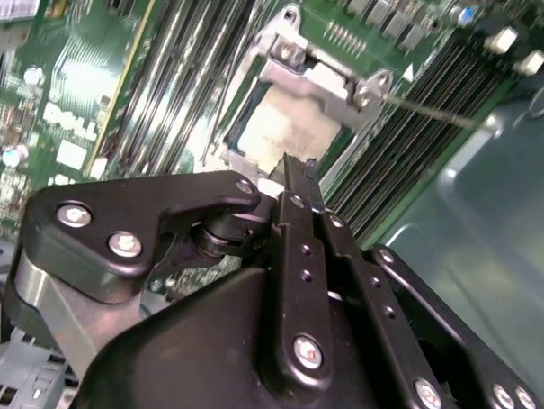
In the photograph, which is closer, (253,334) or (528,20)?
(253,334)

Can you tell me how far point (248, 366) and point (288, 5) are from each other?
151 mm

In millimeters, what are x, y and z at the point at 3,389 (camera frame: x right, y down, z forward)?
(-160, 110, 207)

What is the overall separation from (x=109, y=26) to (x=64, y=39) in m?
0.022

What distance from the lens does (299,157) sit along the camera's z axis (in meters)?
0.189

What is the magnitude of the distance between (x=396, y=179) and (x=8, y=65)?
207 millimetres

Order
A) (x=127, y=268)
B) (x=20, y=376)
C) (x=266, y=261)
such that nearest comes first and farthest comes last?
(x=127, y=268)
(x=266, y=261)
(x=20, y=376)

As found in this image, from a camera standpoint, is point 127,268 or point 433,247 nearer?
point 127,268

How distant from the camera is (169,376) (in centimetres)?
5.4

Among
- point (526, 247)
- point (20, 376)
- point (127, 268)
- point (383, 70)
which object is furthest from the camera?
point (20, 376)

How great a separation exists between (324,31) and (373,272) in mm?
119

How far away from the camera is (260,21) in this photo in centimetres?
16.0

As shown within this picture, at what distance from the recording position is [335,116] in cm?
17.9

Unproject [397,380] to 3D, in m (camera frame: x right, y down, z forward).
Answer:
(0.024, 0.033, 0.067)

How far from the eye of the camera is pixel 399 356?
0.072 meters

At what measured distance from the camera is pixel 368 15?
162 mm

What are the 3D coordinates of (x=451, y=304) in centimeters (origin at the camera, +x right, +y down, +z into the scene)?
(8.5, 4.7, 16.8)

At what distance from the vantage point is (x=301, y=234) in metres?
0.100

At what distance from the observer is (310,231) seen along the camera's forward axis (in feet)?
0.349

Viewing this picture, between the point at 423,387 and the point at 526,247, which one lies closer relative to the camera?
the point at 423,387

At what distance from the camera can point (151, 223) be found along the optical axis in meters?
0.078

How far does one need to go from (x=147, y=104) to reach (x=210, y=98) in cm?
3.2

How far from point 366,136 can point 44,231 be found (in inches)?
6.49
